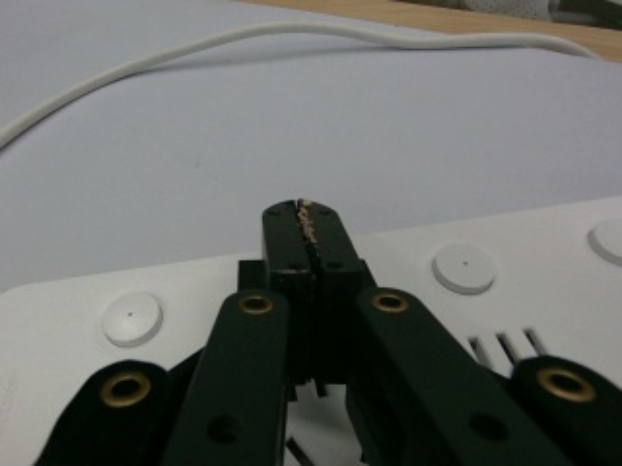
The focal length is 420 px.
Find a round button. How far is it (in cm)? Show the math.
Location: (461, 265)
Opposite edges: (434, 269), (494, 269)
Apparent size = 494 − 434 = 60 px
Real size ≈ 1.4 cm
Distance from the camera = focal length × real size ÷ apparent size = 420 × 1.4 ÷ 60 = 9.8 cm
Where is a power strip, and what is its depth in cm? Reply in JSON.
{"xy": [545, 280], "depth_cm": 9.9}
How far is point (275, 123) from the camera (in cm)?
21.4
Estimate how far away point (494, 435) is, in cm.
4.6
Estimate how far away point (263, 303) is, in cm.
7.1
